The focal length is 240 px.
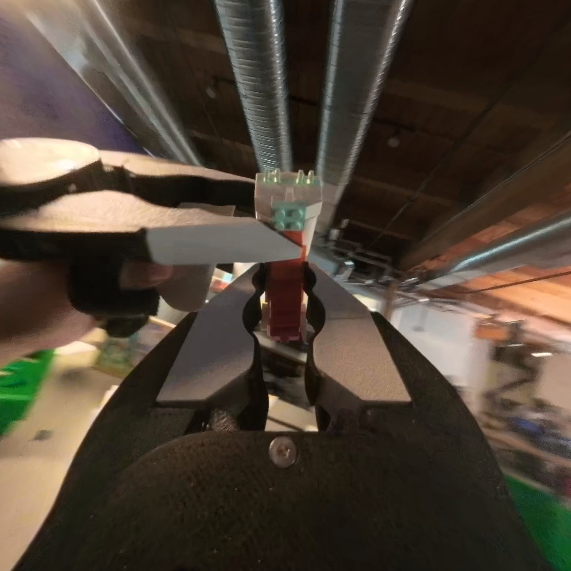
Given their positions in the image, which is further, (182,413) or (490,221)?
(490,221)

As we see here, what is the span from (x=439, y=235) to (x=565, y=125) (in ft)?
6.13

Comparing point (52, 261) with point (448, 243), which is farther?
point (448, 243)

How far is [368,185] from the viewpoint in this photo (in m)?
3.79

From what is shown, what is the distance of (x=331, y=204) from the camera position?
3534 millimetres

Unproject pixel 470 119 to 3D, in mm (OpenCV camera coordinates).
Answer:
(1805, -1622, 2339)

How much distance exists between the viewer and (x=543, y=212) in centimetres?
294.0

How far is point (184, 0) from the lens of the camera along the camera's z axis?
199.3 centimetres

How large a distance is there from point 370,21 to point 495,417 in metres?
5.50

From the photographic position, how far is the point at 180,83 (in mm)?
2908

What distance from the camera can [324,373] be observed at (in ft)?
0.23

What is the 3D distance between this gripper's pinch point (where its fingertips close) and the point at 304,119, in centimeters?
352.0

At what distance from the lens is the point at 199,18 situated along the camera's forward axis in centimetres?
207.4

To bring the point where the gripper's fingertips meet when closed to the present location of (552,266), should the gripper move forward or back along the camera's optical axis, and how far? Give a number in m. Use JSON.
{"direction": "forward", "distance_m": 2.535}

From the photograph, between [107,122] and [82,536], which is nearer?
[82,536]

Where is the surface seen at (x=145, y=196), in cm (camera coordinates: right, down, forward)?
(-8.0, -5.1, 13.7)

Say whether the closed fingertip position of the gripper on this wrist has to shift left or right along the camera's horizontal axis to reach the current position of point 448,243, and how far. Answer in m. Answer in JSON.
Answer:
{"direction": "right", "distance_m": 2.416}

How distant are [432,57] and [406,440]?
2939mm

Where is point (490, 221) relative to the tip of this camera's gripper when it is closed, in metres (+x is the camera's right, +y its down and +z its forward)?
(2.367, -0.728, 2.607)

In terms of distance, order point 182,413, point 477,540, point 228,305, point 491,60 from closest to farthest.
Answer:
point 477,540 < point 182,413 < point 228,305 < point 491,60

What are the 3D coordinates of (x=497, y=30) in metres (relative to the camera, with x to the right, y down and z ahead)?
(1.501, -1.809, 1.699)

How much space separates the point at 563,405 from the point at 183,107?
334.09 inches

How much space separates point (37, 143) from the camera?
0.415 ft

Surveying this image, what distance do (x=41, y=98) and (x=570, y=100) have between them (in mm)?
3445

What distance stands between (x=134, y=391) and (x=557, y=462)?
3537 mm

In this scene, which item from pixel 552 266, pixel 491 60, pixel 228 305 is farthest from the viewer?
pixel 552 266

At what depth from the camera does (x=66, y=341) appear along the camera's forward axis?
14.5 cm
